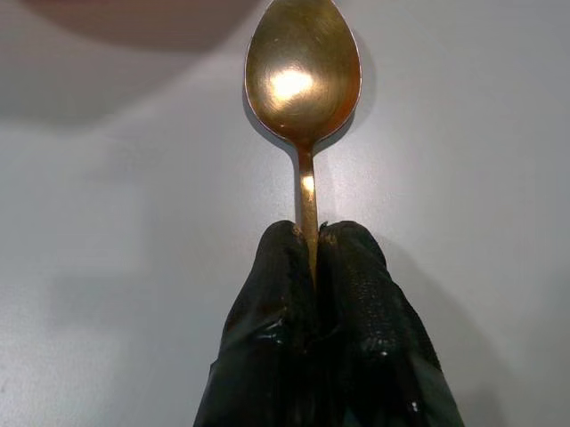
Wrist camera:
Query: How far apart are point (278, 21) and point (443, 103) in real space, point to point in metres?
Result: It's about 0.062 meters.
Query: What's the depth of the gold spoon @ (303, 76) in this frame in metres?
Result: Estimated at 0.113 meters.
Query: how far is point (297, 274) from the gold spoon @ (303, 76) in real life
I need it in metres.
Result: My estimate is 0.068 meters.
Query: Find the difference in distance from the camera, point (253, 91) versus point (297, 274). I need it in metres.
Result: I'd say 0.042 meters.
Query: i need the depth for point (191, 117)
I need it in metres.
Result: It's about 0.121 meters away.
Query: What distance separates point (417, 212) from the camera in metres?
Result: It's 0.113 meters away.
